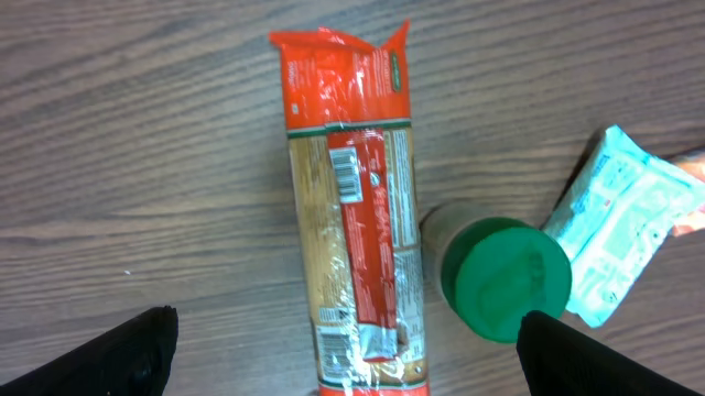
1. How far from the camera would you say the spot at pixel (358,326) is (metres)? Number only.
0.234
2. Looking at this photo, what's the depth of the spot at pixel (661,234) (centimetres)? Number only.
25.2
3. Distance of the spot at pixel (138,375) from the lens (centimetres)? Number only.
8.0
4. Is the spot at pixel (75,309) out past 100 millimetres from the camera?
Yes.
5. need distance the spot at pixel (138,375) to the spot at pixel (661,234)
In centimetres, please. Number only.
32.0
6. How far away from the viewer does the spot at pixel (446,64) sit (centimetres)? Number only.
25.0
